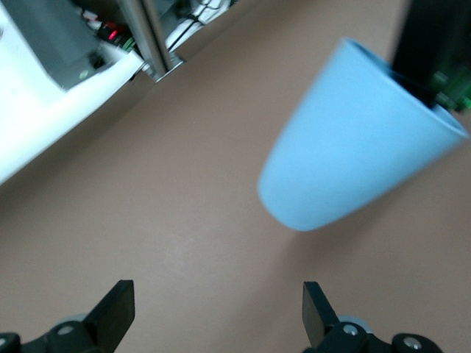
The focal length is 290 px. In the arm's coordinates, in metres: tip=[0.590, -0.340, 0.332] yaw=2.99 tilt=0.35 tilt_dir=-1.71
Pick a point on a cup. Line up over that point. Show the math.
Cup: pixel (352, 146)
Where the gripper would land: (234, 267)
Offset right in the image ≈ 0.102 m
Offset up in the image ≈ 0.099 m
Image right, in the arm's axes = (cos(yaw), sin(yaw)) = (cos(2.99), sin(2.99)) = (-0.989, 0.151)
Image up, in the arm's axes = (-sin(yaw), cos(yaw)) = (-0.151, -0.989)
Move = offset right * image right + offset up * image up = 0.102 * (-0.989, 0.151) + 0.099 * (-0.151, -0.989) = (-0.116, -0.083) m
New position = tip + move = (0.590, -0.340) + (-0.116, -0.083) = (0.474, -0.423) m
Distance to move = sqrt((-0.116)^2 + (-0.083)^2) = 0.143 m
Lined up before moving (within 0.02 m)? 0.143 >= 0.02, so no
